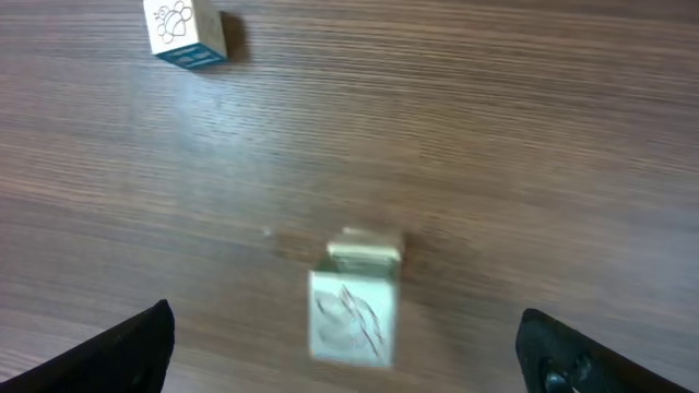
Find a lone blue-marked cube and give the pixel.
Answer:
(187,32)

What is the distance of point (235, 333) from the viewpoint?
0.761ft

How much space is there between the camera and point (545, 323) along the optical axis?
0.083 meters

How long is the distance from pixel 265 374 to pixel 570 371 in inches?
7.98

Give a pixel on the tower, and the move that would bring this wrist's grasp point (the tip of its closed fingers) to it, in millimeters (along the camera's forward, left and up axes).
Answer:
[350, 311], offset (26, -2, -5)

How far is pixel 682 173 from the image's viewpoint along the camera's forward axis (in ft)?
0.588

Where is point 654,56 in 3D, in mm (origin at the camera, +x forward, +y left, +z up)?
(178, -156, 71)

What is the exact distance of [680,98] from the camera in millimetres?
177

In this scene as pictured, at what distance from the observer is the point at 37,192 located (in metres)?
0.252

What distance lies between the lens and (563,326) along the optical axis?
7.9 cm

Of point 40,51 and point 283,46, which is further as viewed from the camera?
point 40,51

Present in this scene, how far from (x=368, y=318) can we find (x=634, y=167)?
166 mm

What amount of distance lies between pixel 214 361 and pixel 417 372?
0.134 m

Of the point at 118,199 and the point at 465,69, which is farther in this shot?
the point at 118,199

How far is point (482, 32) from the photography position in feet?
0.630

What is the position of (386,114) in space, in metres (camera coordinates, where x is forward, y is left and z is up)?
(0.204, -0.023, 0.047)

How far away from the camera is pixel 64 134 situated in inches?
9.63

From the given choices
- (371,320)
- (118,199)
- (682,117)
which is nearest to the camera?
(371,320)

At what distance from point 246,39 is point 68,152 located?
0.151m
